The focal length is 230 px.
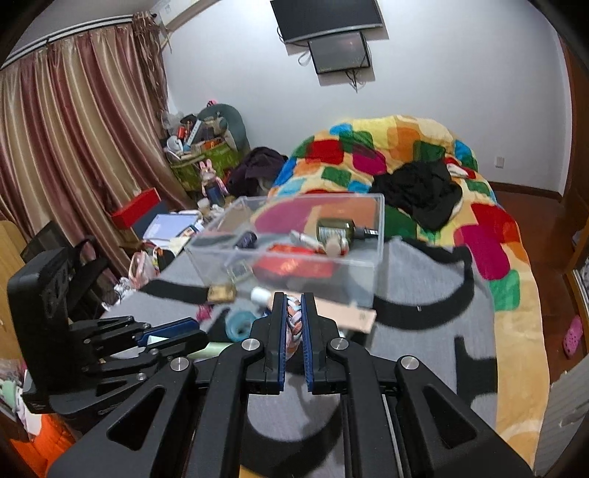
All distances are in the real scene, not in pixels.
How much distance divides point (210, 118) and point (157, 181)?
27.91 inches

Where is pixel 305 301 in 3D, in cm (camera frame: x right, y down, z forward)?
(0.8, 2.8, 11.1)

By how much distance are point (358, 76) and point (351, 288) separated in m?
1.66

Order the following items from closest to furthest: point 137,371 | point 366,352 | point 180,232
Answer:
point 366,352, point 137,371, point 180,232

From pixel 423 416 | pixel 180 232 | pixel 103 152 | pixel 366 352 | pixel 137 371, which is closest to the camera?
pixel 423 416

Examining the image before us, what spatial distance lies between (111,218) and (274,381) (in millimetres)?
1372

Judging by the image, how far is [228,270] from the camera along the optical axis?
294mm

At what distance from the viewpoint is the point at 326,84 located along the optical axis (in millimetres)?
1363

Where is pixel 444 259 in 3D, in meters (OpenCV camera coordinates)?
(0.215, 0.021, 0.262)

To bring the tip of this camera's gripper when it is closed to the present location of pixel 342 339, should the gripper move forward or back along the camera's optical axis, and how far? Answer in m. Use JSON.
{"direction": "back", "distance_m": 0.050}

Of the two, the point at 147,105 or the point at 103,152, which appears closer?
the point at 103,152

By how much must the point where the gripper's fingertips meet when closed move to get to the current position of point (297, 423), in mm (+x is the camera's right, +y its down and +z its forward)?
(6, 117, 23)

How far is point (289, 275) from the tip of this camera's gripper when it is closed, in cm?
12.7

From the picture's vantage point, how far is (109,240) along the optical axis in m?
1.38

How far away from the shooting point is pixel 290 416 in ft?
0.52

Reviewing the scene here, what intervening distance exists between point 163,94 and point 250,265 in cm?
230.1

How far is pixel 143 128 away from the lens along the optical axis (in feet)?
4.78

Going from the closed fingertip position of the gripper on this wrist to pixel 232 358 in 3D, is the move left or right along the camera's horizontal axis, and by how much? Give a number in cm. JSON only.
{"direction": "left", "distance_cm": 2.0}

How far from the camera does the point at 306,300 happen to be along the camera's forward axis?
0.11 metres

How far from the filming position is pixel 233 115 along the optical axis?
166.7 cm

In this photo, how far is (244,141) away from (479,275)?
1901 mm

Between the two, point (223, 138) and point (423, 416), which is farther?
point (223, 138)

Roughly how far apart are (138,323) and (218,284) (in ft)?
0.55

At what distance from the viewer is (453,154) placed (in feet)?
2.29

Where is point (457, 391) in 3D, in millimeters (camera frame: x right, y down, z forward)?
(154, 134, 132)

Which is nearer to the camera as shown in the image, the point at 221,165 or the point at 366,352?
the point at 366,352

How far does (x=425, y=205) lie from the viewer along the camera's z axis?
573mm
